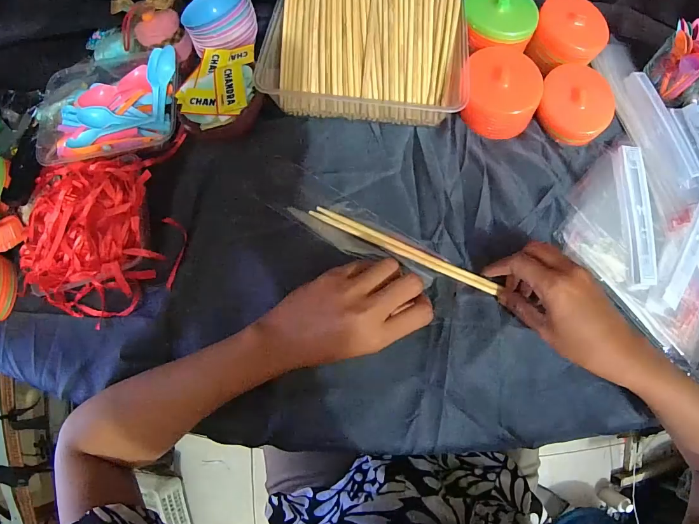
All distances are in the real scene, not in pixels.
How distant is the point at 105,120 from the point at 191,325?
0.231 metres

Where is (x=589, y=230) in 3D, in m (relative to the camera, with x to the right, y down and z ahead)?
(0.232, -0.028, 0.330)

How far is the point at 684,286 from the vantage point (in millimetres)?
295

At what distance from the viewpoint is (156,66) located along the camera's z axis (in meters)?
0.348

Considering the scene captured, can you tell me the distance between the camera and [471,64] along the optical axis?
1.061 ft

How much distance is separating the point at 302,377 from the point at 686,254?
1.322ft

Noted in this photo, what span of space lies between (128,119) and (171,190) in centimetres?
9.5

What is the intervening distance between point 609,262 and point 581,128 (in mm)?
142

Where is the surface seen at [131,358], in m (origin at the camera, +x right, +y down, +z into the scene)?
(-0.214, 0.095, 0.333)

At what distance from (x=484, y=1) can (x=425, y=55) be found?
87 mm

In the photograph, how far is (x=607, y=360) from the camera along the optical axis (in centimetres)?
24.1

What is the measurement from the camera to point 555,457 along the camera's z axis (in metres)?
0.924

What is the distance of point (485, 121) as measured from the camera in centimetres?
34.4

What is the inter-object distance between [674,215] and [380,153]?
332 mm

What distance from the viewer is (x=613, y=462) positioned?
2.965 ft

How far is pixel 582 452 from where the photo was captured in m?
0.917

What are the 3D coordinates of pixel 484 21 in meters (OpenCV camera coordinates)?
(0.128, -0.239, 0.320)

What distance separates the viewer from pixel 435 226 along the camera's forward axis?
351 millimetres
